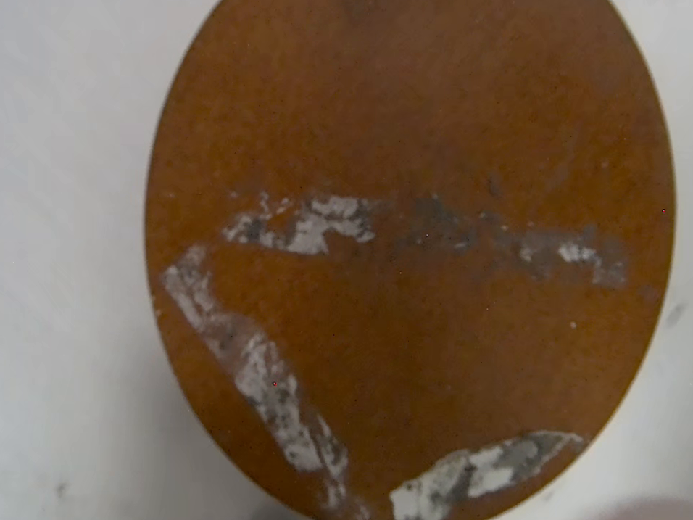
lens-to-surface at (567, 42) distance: 0.107 metres.
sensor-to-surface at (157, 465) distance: 0.085 metres.
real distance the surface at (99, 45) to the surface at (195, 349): 0.051 metres.
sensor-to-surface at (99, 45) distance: 0.077 metres.
